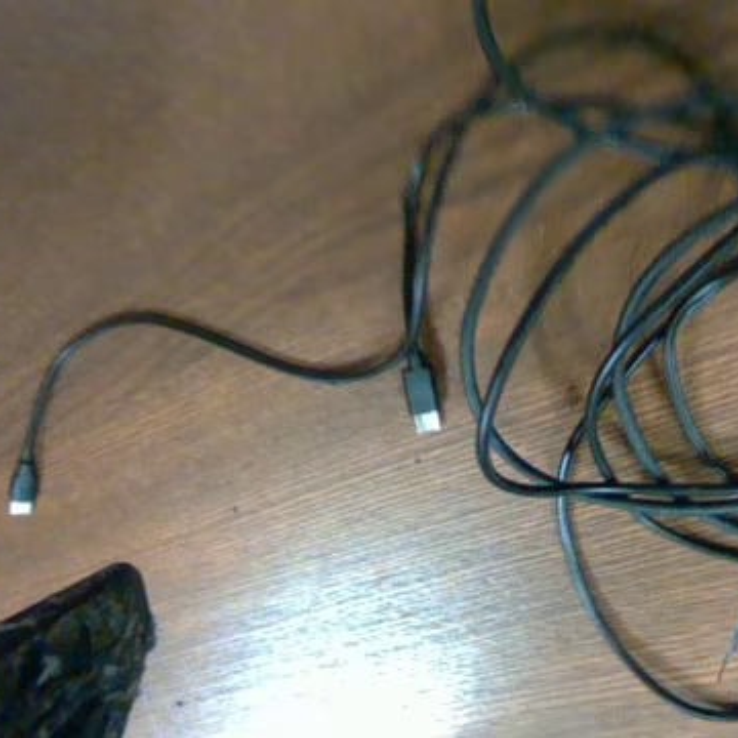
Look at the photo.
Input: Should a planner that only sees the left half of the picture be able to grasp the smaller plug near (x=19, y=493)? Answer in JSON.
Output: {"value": "yes"}
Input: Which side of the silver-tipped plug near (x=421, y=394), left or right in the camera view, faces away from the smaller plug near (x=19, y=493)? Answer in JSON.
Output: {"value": "right"}
